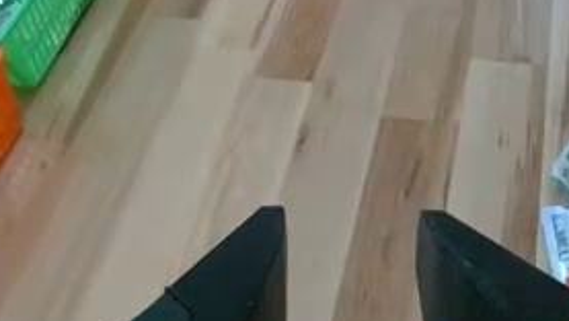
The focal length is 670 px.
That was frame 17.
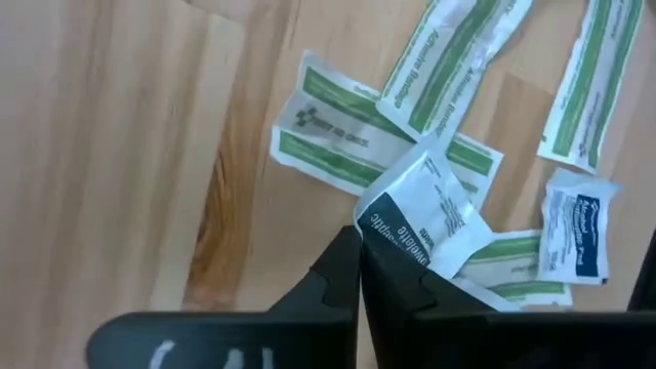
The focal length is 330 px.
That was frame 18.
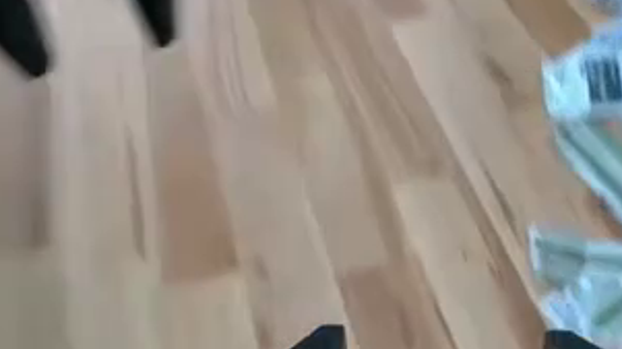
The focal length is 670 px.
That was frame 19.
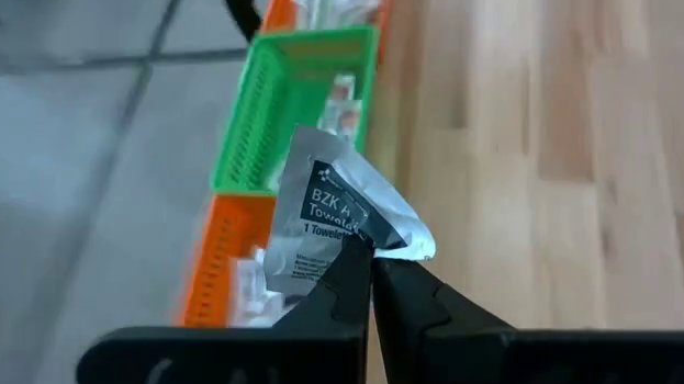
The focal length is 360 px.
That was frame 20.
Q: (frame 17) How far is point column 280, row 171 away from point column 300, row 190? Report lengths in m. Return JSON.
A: {"estimate_m": 0.017}
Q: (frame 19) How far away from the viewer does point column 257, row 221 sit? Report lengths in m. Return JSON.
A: {"estimate_m": 0.358}
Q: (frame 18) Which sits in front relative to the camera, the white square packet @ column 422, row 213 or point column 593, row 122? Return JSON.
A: {"estimate": "white square packet @ column 422, row 213"}
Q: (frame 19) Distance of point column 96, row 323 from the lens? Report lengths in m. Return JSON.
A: {"estimate_m": 0.324}
